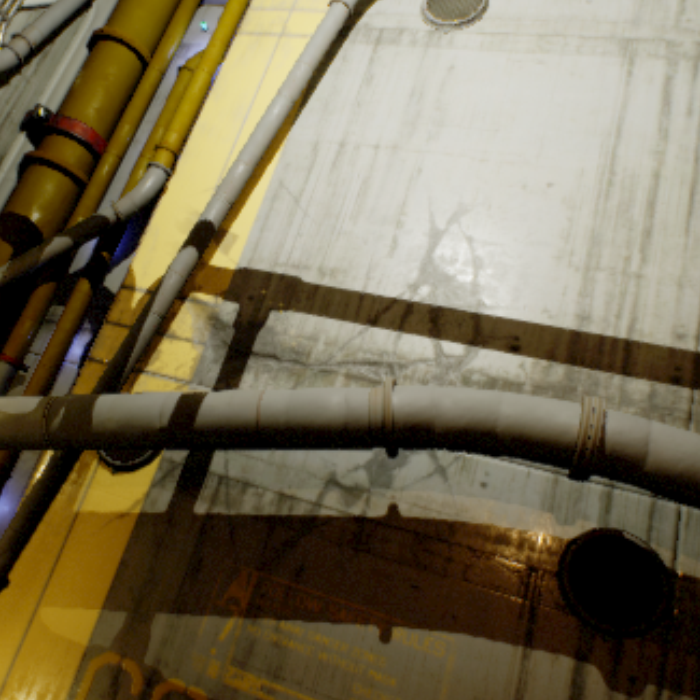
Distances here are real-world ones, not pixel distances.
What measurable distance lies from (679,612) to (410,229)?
4265 millimetres

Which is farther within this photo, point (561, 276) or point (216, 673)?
point (561, 276)

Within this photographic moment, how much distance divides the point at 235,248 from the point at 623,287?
13.4 ft

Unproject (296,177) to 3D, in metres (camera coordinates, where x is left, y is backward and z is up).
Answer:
(0.67, -8.06, 2.06)

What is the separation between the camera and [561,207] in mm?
7334

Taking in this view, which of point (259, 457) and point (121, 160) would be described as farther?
point (121, 160)

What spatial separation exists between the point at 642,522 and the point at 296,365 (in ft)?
11.2

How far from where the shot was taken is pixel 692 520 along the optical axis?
5982 mm

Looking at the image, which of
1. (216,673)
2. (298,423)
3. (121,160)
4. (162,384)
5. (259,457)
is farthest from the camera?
(121,160)

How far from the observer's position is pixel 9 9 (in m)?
8.05

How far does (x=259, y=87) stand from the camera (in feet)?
28.7

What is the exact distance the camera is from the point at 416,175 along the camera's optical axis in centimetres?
779

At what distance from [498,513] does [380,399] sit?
5.36ft

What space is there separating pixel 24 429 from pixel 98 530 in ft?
4.56

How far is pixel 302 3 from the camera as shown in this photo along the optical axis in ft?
30.3

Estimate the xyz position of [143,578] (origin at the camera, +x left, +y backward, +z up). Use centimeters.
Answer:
(199, -647, -215)

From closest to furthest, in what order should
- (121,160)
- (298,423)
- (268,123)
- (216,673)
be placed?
(298,423) → (216,673) → (268,123) → (121,160)

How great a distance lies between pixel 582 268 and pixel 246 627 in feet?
15.3

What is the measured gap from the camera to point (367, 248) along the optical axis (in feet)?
24.7

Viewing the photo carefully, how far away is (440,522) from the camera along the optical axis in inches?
247

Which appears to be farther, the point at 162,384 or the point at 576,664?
the point at 162,384

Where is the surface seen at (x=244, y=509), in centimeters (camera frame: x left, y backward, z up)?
(104, -658, -151)

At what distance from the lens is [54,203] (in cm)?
848
